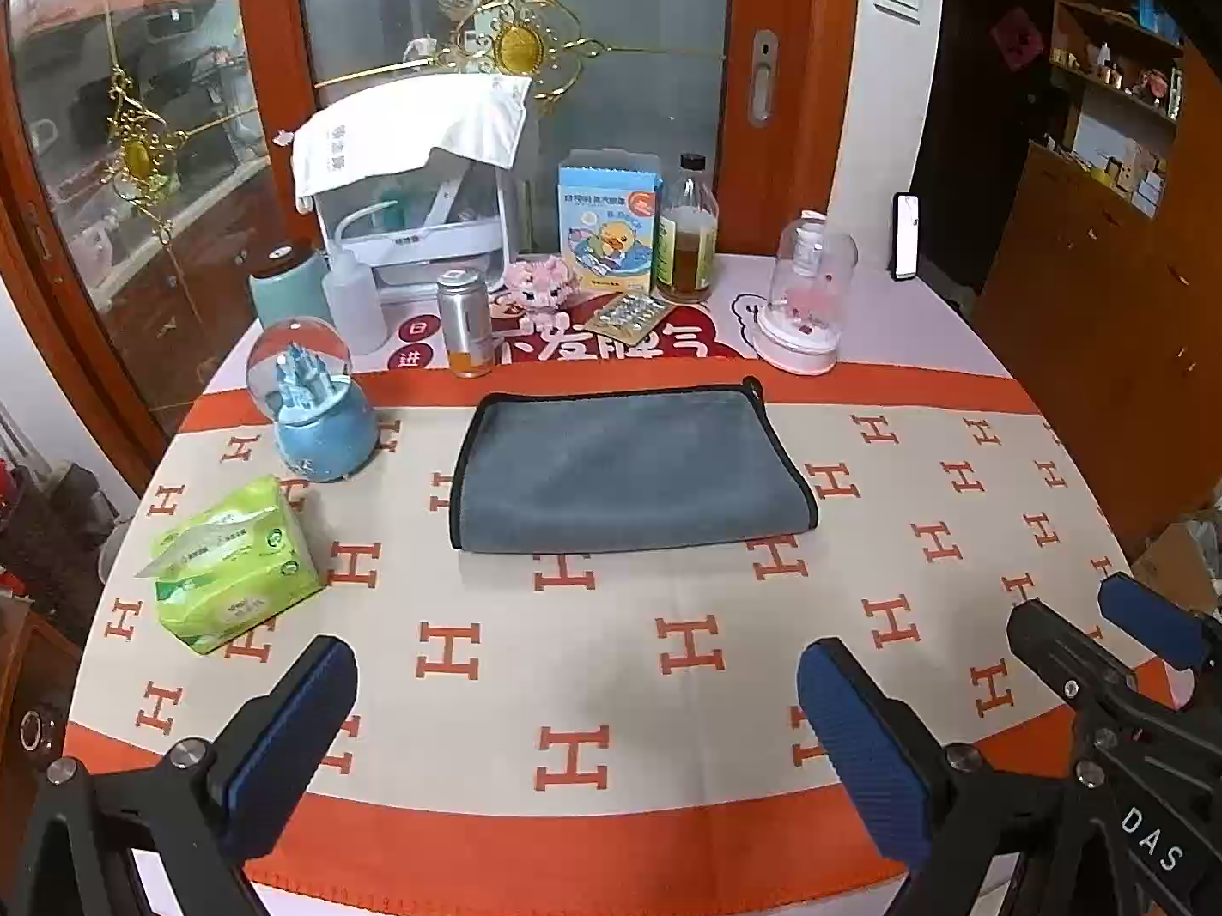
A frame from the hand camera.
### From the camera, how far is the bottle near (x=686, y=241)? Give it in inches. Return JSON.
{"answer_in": 23.0}

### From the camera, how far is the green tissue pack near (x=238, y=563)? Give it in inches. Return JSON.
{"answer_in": 13.3}

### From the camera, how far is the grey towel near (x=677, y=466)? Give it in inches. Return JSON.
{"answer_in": 17.8}

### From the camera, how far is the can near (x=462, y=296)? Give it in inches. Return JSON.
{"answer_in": 19.3}

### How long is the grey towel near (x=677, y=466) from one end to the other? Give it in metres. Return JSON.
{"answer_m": 0.292}

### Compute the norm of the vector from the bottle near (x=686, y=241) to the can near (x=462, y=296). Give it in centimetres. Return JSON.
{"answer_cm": 28.8}

